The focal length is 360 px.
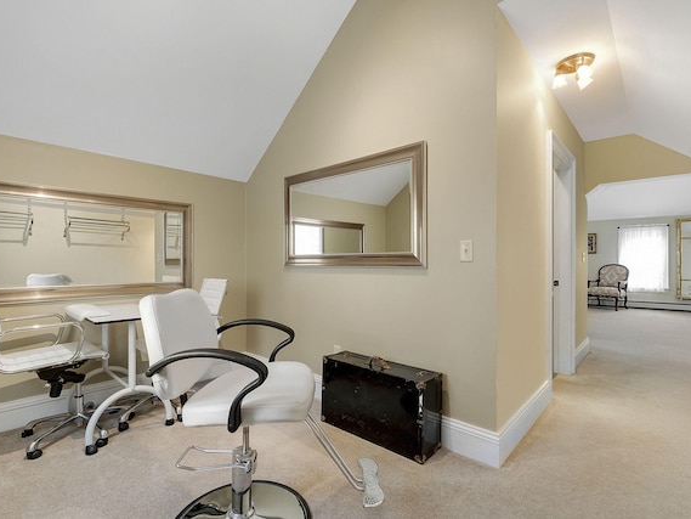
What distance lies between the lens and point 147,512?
153 centimetres

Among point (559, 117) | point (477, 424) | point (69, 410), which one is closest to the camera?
point (477, 424)

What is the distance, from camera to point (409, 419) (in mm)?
1969

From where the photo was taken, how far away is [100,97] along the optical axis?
2.34 m

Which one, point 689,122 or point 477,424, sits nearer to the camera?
point 477,424

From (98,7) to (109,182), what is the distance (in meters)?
1.18

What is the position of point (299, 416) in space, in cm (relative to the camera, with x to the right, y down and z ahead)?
(-18, 61, 137)

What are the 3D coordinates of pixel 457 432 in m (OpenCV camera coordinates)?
(0.64, 0.99, 2.06)

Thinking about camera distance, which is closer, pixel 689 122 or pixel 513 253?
pixel 513 253

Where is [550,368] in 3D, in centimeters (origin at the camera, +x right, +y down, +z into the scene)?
(159, 85, 281)

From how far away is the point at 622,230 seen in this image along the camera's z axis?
338 inches

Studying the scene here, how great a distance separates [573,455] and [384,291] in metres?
1.40

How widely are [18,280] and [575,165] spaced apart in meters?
4.77

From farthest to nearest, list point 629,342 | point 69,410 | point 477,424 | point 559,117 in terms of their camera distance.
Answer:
point 629,342 → point 559,117 → point 69,410 → point 477,424

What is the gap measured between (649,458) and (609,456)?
20cm

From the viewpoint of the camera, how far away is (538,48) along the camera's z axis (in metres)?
2.32

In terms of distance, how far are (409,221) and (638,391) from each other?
2535 millimetres

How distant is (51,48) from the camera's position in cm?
201

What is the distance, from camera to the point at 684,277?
7856 millimetres

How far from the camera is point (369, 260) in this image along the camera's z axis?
250 cm

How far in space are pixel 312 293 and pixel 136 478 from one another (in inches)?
63.9

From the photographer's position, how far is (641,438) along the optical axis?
7.40ft

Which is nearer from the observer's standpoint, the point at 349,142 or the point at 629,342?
the point at 349,142
